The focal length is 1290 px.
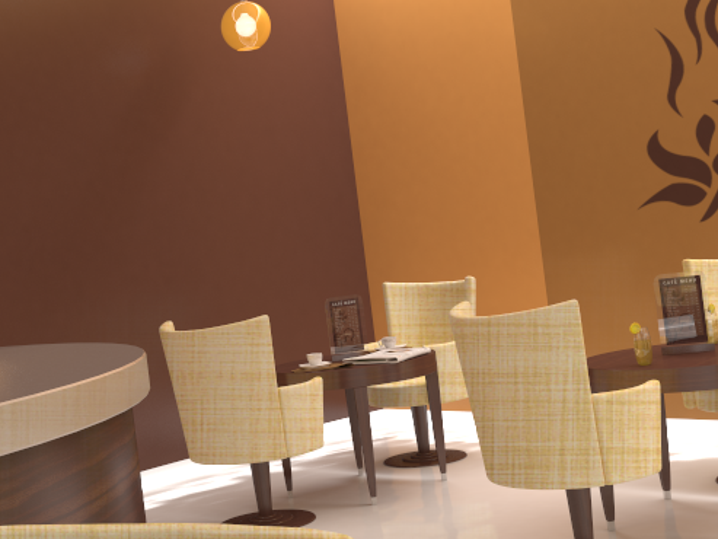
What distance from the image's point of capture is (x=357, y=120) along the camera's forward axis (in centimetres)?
890

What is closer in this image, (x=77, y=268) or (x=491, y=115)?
(x=77, y=268)

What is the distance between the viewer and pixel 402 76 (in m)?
8.55

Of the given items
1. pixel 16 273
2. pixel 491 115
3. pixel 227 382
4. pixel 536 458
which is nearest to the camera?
pixel 536 458

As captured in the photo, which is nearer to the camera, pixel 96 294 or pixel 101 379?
pixel 101 379

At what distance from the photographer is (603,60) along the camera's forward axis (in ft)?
24.4

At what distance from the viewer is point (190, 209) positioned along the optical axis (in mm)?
7939

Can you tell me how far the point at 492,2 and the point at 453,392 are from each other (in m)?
2.44

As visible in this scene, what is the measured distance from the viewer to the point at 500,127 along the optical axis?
8016mm

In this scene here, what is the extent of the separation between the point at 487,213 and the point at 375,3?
1.66 m

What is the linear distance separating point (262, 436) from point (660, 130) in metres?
2.90

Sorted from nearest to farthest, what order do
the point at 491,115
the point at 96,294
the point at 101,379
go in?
1. the point at 101,379
2. the point at 96,294
3. the point at 491,115

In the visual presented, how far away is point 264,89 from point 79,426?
5.96 m

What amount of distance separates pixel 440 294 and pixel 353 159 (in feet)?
5.34

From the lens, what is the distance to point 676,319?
5.51 meters

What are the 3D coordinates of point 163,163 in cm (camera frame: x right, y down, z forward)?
(-119, -64, 781)

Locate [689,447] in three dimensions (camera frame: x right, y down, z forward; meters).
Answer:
(1.73, 0.94, 7.01)

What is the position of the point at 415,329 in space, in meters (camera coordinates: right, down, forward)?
(0.33, 0.36, 7.80)

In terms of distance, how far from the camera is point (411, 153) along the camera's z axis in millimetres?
8568

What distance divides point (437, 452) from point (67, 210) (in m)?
2.46

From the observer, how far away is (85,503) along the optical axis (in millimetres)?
2779

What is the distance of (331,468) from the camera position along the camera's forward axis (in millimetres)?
7524

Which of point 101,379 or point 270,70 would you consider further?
point 270,70
